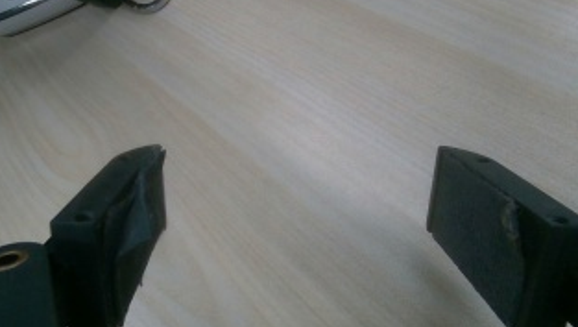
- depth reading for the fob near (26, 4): 20.8 cm
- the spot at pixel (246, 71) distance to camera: 17.4 cm
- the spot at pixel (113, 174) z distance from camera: 7.9 cm
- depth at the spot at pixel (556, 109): 13.7 cm
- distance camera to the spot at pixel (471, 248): 8.9 cm
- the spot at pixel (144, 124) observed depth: 17.5 cm
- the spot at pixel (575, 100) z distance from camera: 13.7 cm
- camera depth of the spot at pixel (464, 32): 15.7 cm
